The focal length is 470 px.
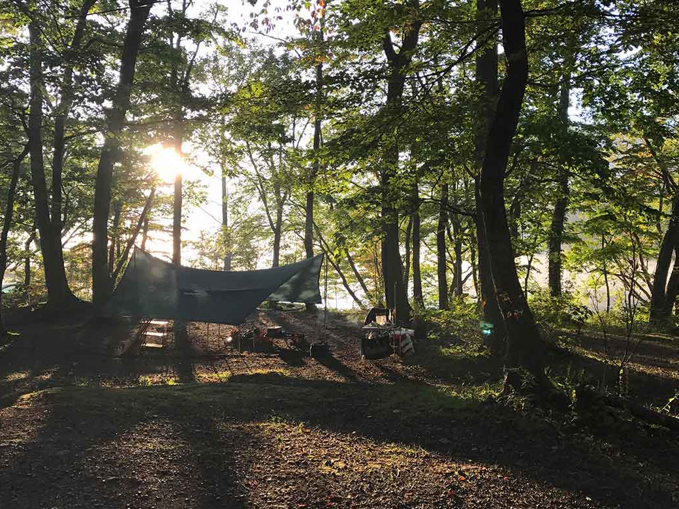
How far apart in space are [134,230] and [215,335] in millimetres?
9090

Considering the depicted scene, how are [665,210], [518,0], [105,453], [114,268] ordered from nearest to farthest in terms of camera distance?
1. [105,453]
2. [518,0]
3. [665,210]
4. [114,268]

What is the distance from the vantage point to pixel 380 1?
5.41 m

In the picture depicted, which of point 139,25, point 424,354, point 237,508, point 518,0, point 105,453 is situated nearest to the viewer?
point 237,508

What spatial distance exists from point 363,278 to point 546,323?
59.2 feet

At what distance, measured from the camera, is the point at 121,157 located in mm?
11775

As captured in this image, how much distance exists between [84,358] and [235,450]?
18.7 feet

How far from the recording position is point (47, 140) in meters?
12.1

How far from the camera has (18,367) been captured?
7446 millimetres

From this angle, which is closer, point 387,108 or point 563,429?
point 563,429

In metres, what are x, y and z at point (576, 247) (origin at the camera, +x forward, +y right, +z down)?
(9.19, 4.62, -0.13)

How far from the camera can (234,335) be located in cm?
1024

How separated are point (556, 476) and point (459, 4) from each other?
21.4 feet

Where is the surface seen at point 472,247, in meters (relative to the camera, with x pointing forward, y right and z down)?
(10.40, 2.94, -0.15)

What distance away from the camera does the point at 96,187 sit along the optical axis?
10.8 meters

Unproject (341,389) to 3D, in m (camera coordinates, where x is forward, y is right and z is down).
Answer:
(6.28, 0.03, 1.82)

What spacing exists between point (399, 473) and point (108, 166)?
33.0ft

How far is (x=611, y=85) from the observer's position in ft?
17.7

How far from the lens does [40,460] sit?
3.35 metres

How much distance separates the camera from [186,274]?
33.1 feet

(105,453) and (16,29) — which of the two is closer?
(105,453)

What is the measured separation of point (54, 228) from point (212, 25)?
247 inches

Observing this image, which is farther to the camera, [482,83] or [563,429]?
[482,83]
